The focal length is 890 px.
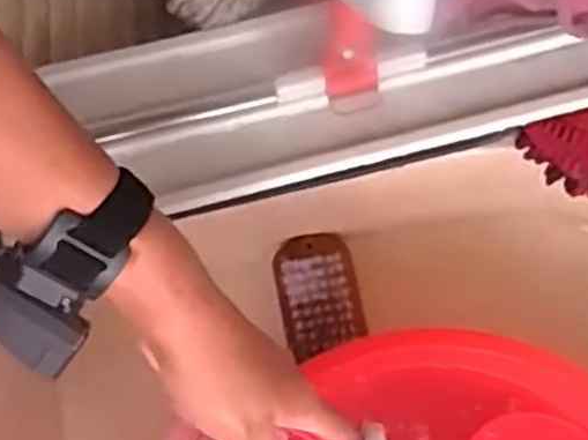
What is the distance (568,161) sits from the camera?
522 mm

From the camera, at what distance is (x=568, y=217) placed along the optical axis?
0.713 meters

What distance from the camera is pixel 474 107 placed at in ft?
1.691

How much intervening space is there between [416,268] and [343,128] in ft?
0.765

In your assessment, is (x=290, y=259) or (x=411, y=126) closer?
(x=411, y=126)

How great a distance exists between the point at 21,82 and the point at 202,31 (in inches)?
7.69

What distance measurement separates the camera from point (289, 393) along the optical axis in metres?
0.434

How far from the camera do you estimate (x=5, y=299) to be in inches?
15.71

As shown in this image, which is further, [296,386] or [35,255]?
[296,386]

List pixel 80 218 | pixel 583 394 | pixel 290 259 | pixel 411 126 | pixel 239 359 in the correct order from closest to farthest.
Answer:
pixel 80 218, pixel 239 359, pixel 411 126, pixel 583 394, pixel 290 259

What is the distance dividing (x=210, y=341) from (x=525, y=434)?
282mm

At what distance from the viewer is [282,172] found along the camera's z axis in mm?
503

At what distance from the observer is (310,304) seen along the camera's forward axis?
662 mm

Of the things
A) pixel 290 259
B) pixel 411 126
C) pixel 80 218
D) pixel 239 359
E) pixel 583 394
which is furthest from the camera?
pixel 290 259

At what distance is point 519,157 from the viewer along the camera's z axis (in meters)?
0.585

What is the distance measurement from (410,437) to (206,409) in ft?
0.732

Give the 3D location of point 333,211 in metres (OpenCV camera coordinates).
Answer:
(0.029, -0.006, 0.662)

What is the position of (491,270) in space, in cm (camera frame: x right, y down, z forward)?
(16.2, 4.2, 73.4)

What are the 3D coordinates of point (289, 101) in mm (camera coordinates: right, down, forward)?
(-3, -69, 513)

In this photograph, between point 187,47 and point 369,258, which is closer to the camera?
point 187,47

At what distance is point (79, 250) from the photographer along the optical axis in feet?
1.223

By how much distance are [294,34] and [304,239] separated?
197 millimetres

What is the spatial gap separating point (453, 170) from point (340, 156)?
13.5cm
